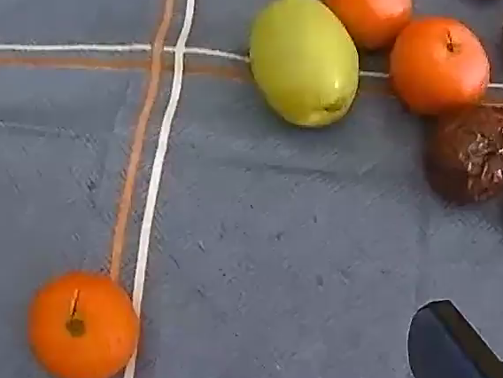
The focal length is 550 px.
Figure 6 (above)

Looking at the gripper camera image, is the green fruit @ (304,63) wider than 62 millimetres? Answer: Nope
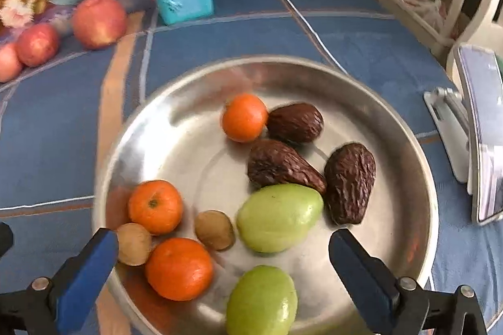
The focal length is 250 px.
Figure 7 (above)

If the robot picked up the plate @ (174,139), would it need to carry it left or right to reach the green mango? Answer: Right
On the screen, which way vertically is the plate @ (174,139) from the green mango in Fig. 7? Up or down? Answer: Up
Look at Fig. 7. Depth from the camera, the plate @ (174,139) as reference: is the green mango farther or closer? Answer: Closer
